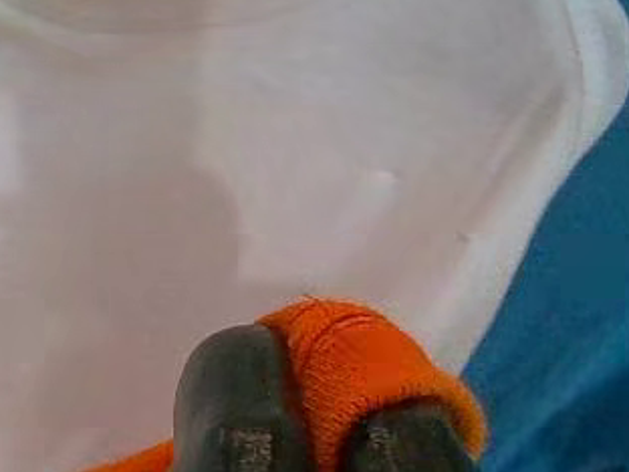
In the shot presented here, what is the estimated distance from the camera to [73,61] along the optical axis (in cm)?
27.0

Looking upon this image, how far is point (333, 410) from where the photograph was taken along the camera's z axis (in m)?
0.076

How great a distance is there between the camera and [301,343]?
87mm

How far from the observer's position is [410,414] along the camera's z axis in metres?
0.073

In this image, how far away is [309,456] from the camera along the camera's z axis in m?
0.072

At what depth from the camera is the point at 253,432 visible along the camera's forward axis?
71mm
